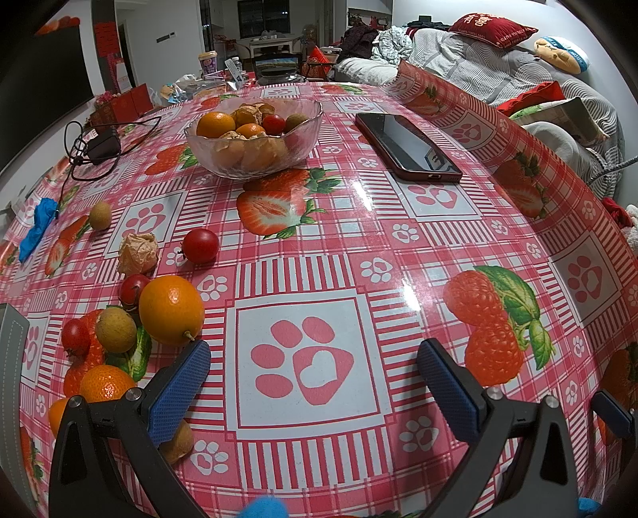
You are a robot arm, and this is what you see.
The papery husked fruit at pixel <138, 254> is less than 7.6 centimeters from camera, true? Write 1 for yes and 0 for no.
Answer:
0
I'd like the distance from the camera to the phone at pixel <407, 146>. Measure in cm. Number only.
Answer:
21.7
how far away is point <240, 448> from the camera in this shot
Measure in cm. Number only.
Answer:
8.3
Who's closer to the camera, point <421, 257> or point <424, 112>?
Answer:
point <421, 257>
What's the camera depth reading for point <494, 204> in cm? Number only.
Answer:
18.0
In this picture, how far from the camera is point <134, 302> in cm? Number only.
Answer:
10.9
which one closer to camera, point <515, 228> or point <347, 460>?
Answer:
point <347, 460>
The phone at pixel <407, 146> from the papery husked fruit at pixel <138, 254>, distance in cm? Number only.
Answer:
25.5
